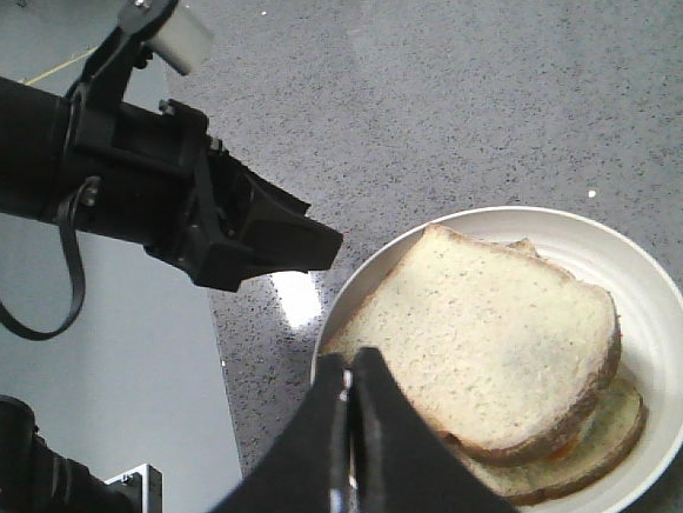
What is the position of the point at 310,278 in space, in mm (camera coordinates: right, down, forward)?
(-22, 16, 419)

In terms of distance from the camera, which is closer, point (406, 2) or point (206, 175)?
point (206, 175)

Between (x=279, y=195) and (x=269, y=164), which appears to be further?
(x=269, y=164)

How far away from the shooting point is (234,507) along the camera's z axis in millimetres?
66

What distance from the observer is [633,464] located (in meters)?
0.258

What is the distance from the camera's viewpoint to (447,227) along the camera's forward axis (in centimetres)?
34.3

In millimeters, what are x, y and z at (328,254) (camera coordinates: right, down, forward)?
(-7, -1, 314)

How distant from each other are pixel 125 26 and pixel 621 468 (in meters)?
0.281

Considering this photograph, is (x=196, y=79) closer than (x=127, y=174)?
No

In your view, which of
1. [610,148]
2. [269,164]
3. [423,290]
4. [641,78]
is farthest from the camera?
[269,164]

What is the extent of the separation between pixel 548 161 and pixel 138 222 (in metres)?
0.292

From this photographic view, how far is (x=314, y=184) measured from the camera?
0.493 m

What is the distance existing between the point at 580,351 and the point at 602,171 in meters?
0.189

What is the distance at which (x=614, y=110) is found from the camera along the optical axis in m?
0.428

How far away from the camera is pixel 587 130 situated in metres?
0.425

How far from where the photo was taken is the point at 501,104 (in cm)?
47.8

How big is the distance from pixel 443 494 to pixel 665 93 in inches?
17.50

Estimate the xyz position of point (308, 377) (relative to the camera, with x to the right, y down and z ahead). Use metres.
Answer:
(-0.020, 0.075, 0.362)

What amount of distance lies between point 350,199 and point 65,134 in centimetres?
25.6

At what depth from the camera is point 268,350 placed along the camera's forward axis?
1.273 feet

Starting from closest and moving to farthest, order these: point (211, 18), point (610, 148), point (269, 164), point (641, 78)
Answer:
1. point (610, 148)
2. point (641, 78)
3. point (269, 164)
4. point (211, 18)

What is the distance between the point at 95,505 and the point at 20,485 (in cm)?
6.6

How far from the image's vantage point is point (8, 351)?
1.947m
